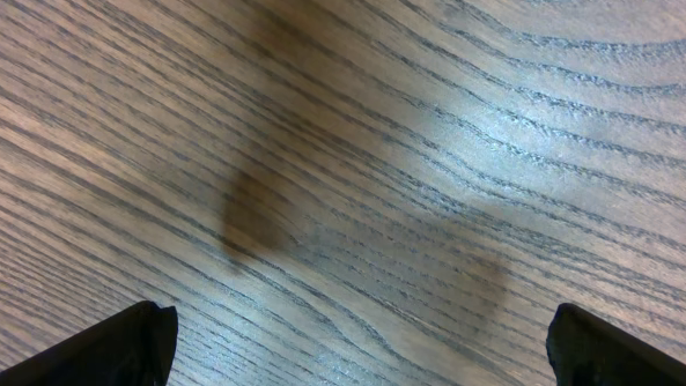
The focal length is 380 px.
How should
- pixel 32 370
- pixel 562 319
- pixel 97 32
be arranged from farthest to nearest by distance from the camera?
pixel 97 32, pixel 562 319, pixel 32 370

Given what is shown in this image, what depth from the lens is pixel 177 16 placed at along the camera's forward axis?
0.345ft

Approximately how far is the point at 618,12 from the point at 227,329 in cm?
14.8

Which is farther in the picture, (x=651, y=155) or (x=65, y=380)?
(x=651, y=155)

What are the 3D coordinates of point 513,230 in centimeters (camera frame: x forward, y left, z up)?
(11.2, -5.1, -1.1)

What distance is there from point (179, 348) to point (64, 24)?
0.106m

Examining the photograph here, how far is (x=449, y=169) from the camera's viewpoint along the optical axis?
0.359ft

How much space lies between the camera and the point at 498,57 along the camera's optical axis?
102 mm

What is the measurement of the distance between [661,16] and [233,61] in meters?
0.116

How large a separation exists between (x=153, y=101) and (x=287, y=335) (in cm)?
8.4

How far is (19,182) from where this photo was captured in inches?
4.66

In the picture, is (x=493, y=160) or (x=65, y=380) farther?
(x=493, y=160)

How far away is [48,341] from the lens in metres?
0.130

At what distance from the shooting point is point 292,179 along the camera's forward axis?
0.370ft

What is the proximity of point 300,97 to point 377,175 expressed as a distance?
0.032 meters

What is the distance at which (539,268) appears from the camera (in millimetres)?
114

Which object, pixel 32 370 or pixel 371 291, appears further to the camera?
pixel 371 291

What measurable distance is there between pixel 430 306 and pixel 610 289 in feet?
0.181

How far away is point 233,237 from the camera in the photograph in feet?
0.387

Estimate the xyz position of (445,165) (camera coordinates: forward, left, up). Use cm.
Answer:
(10.9, -3.0, 0.8)

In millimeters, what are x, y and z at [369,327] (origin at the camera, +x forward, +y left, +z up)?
(121, -9, -44)

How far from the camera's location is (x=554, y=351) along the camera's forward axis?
91 mm

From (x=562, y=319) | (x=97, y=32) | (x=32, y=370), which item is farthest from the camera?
(x=97, y=32)
